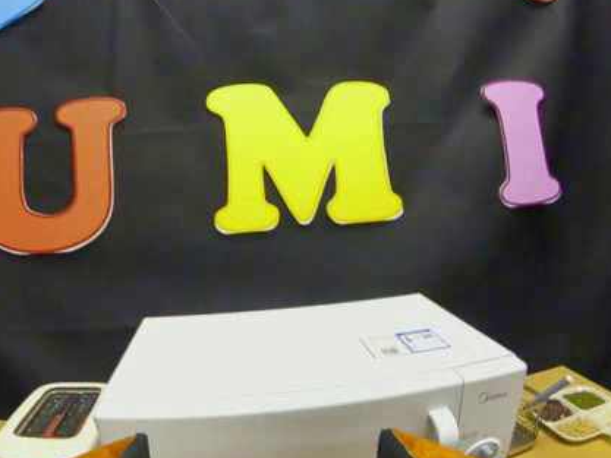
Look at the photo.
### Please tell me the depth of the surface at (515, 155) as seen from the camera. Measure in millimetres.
approx. 862 mm

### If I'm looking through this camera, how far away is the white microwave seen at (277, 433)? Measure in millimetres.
approx. 343 mm

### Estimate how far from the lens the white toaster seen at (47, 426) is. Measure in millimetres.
approx. 412 mm

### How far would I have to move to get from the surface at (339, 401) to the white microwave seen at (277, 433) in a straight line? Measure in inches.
approx. 2.3 in

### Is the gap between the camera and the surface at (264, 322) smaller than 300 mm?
no

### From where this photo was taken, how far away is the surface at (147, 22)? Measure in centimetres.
approx. 73.8 cm

